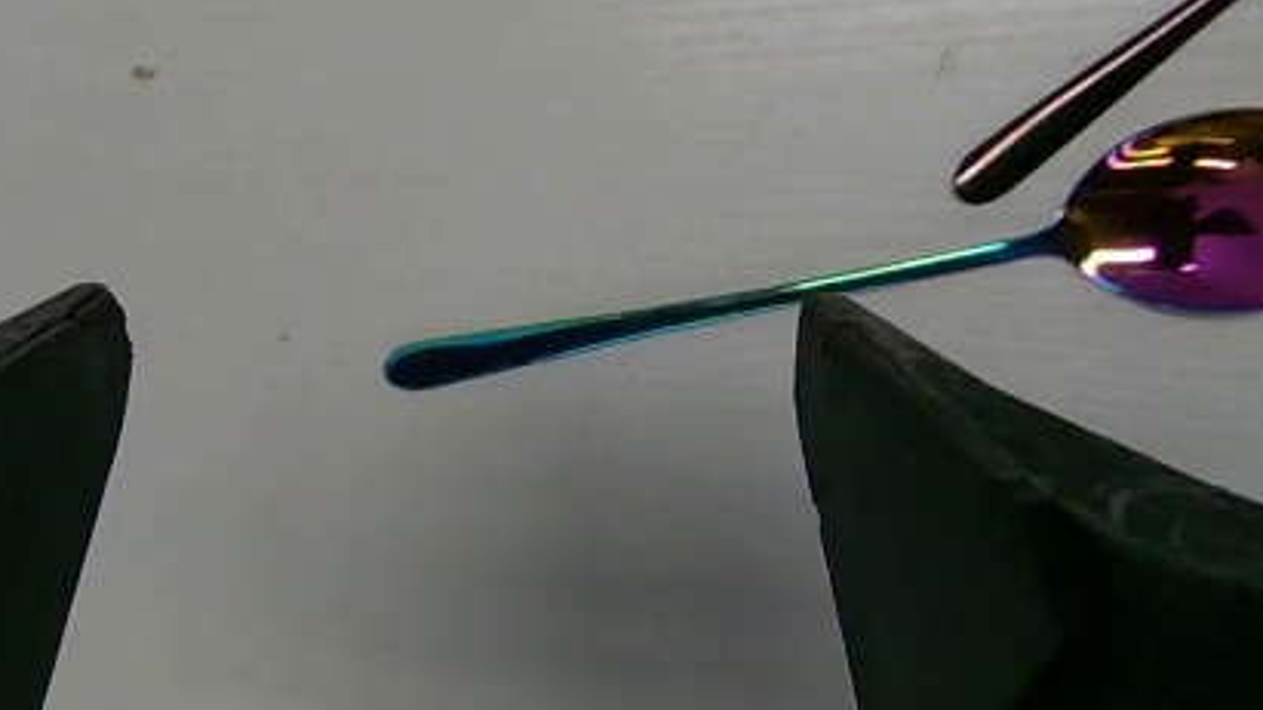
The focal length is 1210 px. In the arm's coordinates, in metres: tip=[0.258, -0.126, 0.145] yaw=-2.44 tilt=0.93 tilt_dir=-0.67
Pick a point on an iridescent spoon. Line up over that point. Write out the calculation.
Iridescent spoon: pixel (1249, 207)
Spot straight below the gripper: (637, 262)
Offset right in the image: about 0.119 m
Offset up in the image: about 0.012 m
Image right, in the arm's axes = (cos(yaw), sin(yaw)) = (cos(-2.44), sin(-2.44)) = (-0.764, -0.645)
Image up, in the arm's axes = (-sin(yaw), cos(yaw)) = (0.645, -0.764)
Move = offset right * image right + offset up * image up = 0.119 * (-0.764, -0.645) + 0.012 * (0.645, -0.764) = (-0.083, -0.086) m
New position = tip + move = (0.258, -0.126) + (-0.083, -0.086) = (0.175, -0.212) m
Length of the move = sqrt((-0.083)^2 + (-0.086)^2) = 0.120 m
Lined up before the move (within 0.02 m)? 0.120 >= 0.02, so no
